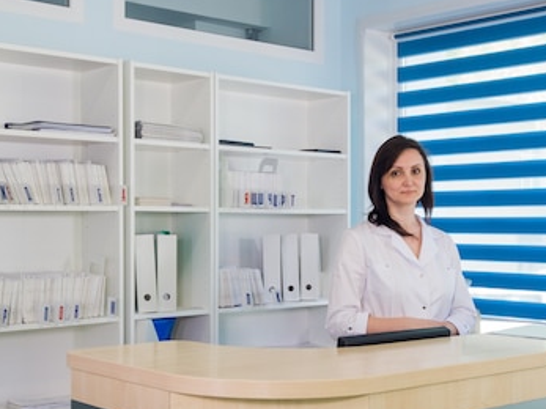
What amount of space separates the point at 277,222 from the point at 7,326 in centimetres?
189

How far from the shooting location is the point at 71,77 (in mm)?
4304

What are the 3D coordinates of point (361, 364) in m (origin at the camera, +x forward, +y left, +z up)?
(2.21, -0.21, -0.39)

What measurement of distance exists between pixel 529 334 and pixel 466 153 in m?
2.52

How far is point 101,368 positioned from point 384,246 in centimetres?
138

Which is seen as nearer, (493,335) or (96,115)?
(493,335)

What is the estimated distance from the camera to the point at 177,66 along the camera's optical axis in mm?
4764

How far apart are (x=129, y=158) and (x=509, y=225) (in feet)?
6.81

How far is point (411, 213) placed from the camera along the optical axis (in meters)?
3.37

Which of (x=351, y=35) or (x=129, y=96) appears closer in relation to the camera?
(x=129, y=96)

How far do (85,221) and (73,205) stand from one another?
34 cm

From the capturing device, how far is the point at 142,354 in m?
2.33

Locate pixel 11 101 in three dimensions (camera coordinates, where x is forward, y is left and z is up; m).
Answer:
(4.11, 1.15, 0.45)

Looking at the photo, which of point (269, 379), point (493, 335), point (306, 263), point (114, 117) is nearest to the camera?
point (269, 379)

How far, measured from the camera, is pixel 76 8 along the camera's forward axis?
14.4 feet

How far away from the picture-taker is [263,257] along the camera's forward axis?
4839 mm

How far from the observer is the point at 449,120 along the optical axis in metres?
5.22

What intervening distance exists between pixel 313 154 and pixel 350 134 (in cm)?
43

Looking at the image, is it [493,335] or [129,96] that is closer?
[493,335]

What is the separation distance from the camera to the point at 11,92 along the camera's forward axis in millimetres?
4107

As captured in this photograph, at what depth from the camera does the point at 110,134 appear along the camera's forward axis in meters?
4.09

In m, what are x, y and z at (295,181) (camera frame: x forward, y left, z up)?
(5.31, -0.13, 0.13)

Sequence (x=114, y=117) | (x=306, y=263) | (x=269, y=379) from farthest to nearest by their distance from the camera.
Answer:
(x=306, y=263), (x=114, y=117), (x=269, y=379)
